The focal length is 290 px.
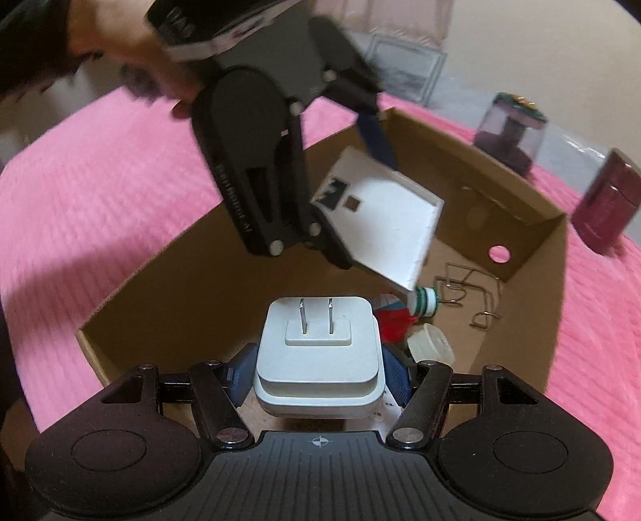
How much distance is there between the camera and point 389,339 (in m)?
0.24

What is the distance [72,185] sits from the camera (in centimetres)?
40.6

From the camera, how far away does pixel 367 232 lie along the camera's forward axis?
0.20m

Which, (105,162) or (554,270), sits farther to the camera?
(105,162)

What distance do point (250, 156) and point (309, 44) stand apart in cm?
7.4

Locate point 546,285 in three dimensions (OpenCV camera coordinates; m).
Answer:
(0.186, 0.007, 0.194)

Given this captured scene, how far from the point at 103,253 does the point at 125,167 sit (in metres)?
0.21

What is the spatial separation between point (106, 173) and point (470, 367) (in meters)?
0.62

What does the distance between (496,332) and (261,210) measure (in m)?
0.24

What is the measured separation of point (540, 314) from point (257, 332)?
0.24 metres

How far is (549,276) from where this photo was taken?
0.640 feet

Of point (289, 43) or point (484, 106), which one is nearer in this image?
point (289, 43)

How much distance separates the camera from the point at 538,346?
0.15 metres

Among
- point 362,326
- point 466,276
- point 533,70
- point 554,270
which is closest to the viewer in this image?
point 362,326

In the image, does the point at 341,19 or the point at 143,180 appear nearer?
the point at 143,180

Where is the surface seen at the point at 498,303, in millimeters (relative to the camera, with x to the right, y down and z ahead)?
(206, 29, 298)

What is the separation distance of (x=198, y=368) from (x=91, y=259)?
1.103 ft

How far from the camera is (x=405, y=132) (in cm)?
28.0

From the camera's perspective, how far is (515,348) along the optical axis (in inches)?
7.48

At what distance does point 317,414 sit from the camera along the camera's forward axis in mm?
115

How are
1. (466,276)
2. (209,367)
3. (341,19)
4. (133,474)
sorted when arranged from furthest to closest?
(341,19) → (466,276) → (209,367) → (133,474)

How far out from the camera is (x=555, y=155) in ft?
2.03

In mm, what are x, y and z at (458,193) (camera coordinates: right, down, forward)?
(148, -89, 285)
